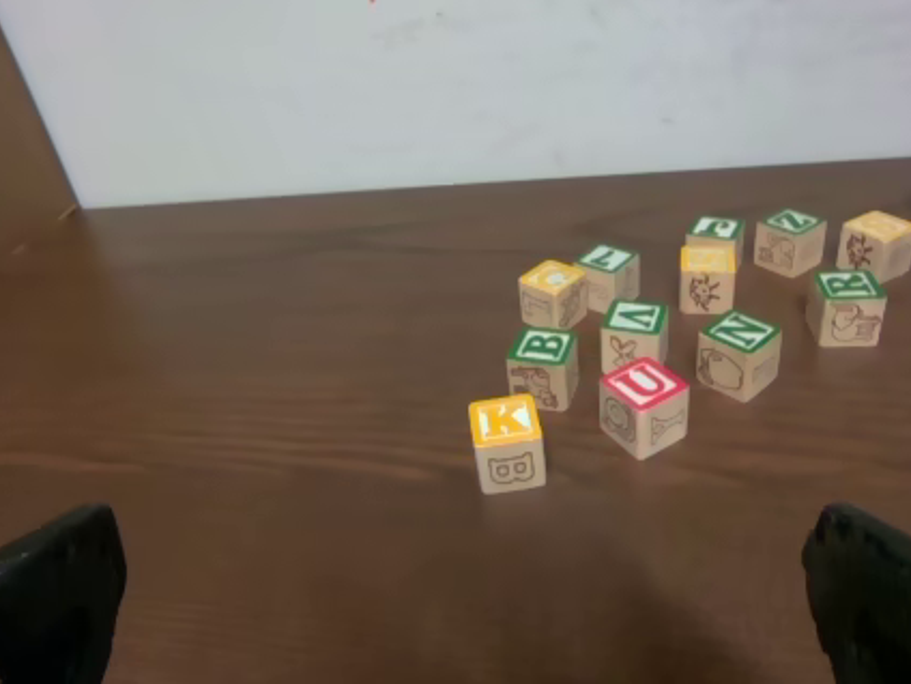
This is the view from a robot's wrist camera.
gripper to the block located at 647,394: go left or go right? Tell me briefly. Right for the block located at 647,394.
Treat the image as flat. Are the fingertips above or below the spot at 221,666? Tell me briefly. The fingertips appear above the spot at 221,666 in the image.
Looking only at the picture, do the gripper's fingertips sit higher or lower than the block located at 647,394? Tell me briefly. In the picture, the gripper's fingertips appear lower than the block located at 647,394.
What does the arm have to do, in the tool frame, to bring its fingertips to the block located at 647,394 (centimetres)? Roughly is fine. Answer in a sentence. Go 8 centimeters right, 10 centimeters down and 19 centimeters forward.
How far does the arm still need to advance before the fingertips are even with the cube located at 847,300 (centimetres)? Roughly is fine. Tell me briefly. 25 centimeters ahead.
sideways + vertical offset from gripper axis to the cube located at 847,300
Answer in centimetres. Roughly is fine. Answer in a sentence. To center the cube located at 847,300 on the tool axis, the gripper moves 20 centimeters right and 8 centimeters down.
